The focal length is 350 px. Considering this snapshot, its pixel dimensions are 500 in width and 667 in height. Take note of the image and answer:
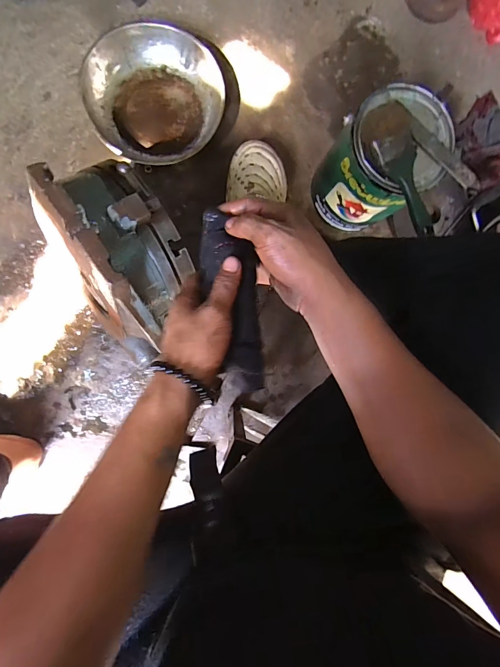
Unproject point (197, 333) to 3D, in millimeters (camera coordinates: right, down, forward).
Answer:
(-42, 0, 281)

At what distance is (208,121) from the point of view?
68.8 cm

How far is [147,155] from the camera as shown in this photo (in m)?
0.68

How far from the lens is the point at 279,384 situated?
0.70 m

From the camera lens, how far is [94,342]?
0.68 meters

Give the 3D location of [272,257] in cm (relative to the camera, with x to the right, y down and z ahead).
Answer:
(1.8, -6.3, 29.3)

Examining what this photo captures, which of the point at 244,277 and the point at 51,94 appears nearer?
the point at 244,277

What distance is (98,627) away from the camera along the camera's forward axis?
211mm

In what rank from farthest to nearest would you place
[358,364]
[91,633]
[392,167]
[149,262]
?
1. [392,167]
2. [149,262]
3. [358,364]
4. [91,633]

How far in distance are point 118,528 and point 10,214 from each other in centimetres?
67.3

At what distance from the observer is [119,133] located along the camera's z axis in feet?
2.25

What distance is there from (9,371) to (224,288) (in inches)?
22.41

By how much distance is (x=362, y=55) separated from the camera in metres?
0.80

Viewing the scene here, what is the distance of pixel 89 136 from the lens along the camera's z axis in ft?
2.28

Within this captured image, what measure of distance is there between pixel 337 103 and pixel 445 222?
35.5 cm

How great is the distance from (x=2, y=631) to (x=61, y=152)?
74.6 cm

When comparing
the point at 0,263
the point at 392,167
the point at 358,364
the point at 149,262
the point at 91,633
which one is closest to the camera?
the point at 91,633

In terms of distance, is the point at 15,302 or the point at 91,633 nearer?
the point at 91,633

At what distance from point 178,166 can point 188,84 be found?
16.8 centimetres

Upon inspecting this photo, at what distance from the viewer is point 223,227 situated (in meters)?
0.33

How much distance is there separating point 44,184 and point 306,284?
27.7 cm

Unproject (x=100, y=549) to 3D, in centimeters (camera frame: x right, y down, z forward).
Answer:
(-9.3, 13.4, 22.0)

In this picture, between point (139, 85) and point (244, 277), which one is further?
point (139, 85)
